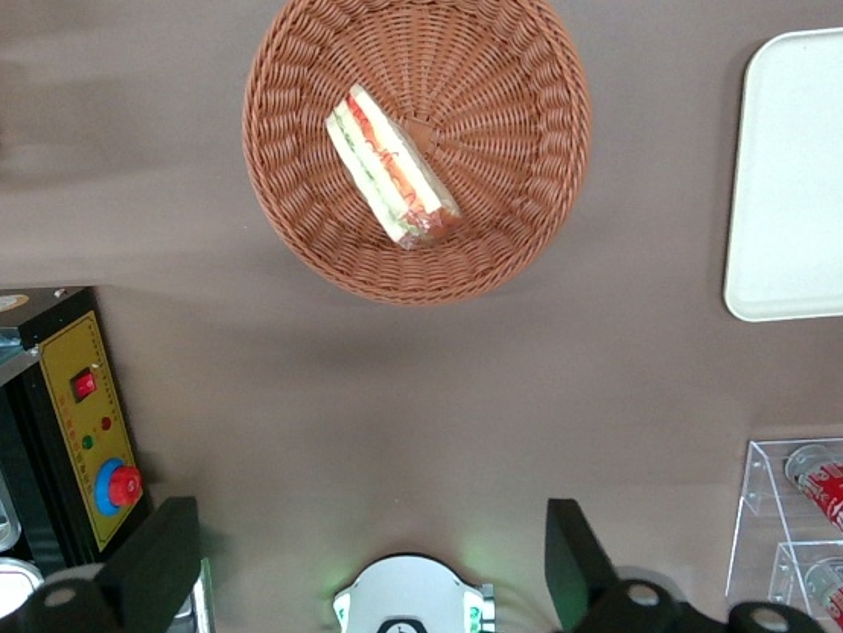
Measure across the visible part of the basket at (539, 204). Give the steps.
True span ≈ 29.0 cm
Edge pixels: (242, 124), (591, 124)
Span in pixels = 591 − 242 = 349 px
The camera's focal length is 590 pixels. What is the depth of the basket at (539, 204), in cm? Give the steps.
Distance from the camera = focal length × true span ÷ span in pixels = 590 × 29.0 ÷ 349 = 49.0 cm
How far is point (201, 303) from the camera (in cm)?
61.5
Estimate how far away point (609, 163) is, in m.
0.550
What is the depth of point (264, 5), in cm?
51.2
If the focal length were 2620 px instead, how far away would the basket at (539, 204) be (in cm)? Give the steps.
Distance from the camera = focal length × true span ÷ span in pixels = 2620 × 29.0 ÷ 349 = 217.7 cm
